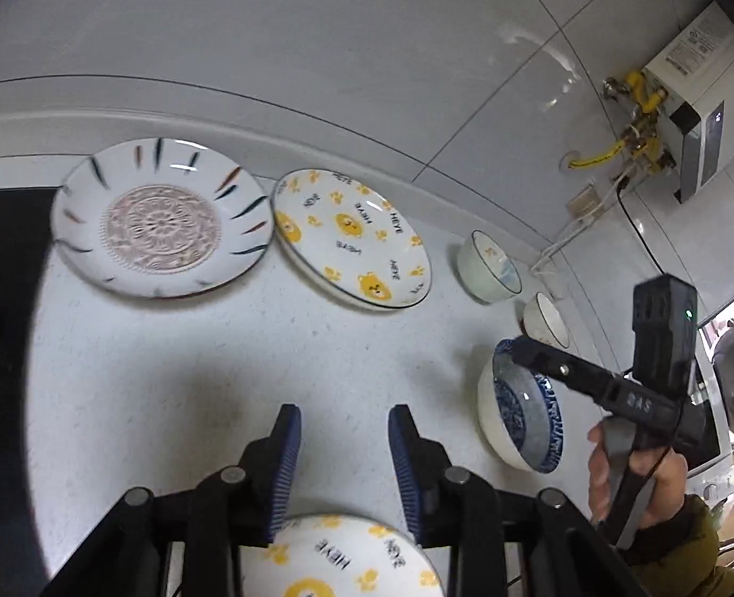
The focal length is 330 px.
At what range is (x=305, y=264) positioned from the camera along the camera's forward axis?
29.8 cm

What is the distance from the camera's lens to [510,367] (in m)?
0.395

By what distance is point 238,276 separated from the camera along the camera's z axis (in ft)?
0.798

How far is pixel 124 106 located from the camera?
0.718 ft

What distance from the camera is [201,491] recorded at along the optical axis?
2.45 inches

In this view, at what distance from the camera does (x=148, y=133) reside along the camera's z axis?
250 mm

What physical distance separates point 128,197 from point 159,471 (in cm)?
24.0

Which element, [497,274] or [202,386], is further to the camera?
[497,274]

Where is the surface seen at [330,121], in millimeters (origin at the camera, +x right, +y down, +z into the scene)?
(-39, -208, 340)

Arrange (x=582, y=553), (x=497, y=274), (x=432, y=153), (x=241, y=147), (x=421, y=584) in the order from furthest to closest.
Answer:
(x=497, y=274) > (x=432, y=153) > (x=241, y=147) > (x=421, y=584) > (x=582, y=553)

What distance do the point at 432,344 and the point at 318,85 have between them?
315 mm

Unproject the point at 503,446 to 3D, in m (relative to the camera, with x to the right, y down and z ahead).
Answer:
(0.146, 0.152, 0.298)

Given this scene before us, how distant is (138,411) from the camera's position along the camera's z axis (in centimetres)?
16.1

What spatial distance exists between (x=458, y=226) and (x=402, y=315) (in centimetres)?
28.8

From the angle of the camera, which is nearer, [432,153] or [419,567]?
[419,567]

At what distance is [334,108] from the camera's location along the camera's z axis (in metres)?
0.327

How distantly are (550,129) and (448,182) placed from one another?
207 mm

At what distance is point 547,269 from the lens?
82.5 centimetres

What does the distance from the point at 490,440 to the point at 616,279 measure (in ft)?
2.181

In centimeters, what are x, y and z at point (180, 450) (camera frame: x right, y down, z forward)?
(-11.7, 9.4, 16.4)

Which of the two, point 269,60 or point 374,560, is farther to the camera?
point 269,60

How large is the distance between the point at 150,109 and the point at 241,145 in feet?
0.371

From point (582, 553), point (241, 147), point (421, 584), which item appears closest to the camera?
point (582, 553)
